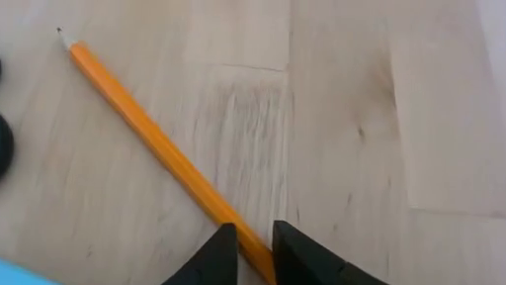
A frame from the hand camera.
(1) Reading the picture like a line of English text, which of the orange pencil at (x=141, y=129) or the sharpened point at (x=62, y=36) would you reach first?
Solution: The sharpened point
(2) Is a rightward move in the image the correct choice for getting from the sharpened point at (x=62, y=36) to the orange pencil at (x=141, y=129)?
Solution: Yes
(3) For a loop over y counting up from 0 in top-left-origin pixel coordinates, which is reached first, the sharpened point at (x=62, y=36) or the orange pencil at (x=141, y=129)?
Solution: The sharpened point
